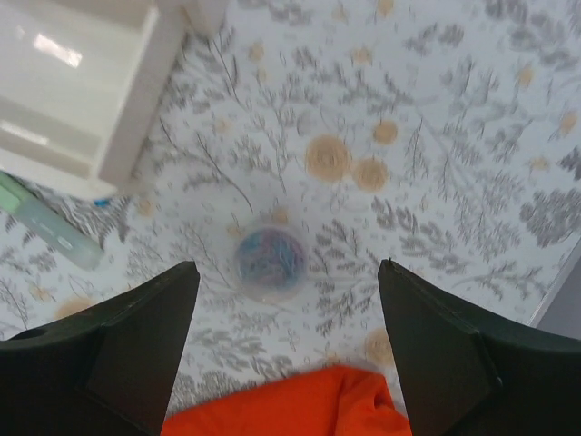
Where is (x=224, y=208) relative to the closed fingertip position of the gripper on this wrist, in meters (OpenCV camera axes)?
(-0.056, -0.031, 0.162)

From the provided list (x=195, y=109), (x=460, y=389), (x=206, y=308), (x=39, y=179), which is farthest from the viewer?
(x=206, y=308)

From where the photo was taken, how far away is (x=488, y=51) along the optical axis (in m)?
0.307

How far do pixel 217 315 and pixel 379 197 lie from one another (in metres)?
0.180

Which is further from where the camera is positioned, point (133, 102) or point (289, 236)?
point (289, 236)

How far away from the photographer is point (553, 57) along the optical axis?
0.310 m

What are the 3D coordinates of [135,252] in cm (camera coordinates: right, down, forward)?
(-13.6, 2.6, 31.2)

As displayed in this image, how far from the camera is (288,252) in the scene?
11.25 inches

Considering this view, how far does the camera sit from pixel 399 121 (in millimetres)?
310

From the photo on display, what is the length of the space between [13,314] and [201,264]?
17.3 cm

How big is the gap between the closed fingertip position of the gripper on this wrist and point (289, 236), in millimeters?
168

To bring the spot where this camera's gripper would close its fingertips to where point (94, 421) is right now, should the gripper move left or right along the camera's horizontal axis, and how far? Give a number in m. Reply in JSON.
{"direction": "left", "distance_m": 0.040}

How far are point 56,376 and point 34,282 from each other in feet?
1.023

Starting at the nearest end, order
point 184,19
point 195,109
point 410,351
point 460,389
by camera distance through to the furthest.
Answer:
point 460,389 < point 410,351 < point 184,19 < point 195,109

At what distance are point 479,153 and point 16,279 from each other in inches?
16.71

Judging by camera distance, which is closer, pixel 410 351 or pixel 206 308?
pixel 410 351

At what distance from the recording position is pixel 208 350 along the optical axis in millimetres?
326

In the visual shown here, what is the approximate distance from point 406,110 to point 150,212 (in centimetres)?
23.9

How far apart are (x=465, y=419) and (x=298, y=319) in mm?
256

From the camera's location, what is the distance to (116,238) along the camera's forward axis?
30.9cm

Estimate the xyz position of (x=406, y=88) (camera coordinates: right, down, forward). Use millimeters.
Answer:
(100, -115, 307)

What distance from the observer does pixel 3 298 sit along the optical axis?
0.310 metres

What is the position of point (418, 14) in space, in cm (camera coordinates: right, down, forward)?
(10.8, -17.6, 30.0)

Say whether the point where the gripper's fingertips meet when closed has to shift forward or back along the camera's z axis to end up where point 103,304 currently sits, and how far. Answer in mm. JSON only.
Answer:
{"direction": "back", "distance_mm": 54}

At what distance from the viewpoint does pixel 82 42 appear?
0.289 meters

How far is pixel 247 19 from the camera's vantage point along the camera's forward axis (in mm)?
294
